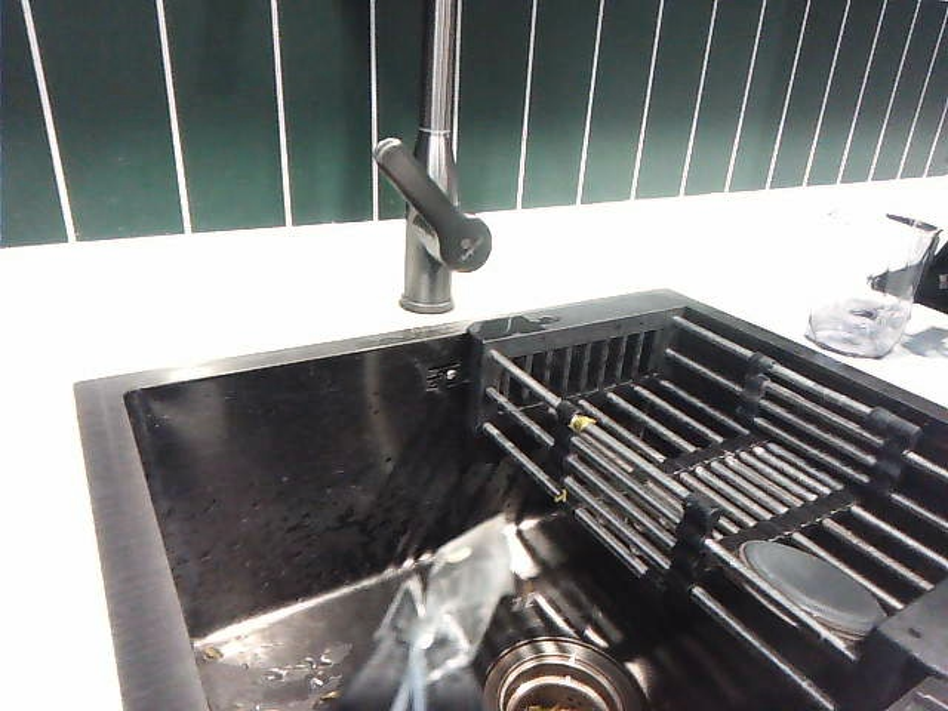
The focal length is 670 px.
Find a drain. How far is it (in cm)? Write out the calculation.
Position in the image: (548, 673)
Opposite edges: (488, 673), (625, 673)
Apparent size = 625 - 488 = 137 px
Actual size ≈ 9.9 cm
Depth = focal length × actual size / apparent size = 670 × 9.9 / 137 = 48.4 cm
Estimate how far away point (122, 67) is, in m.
0.45
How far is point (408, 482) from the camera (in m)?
0.54
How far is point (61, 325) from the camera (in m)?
0.48
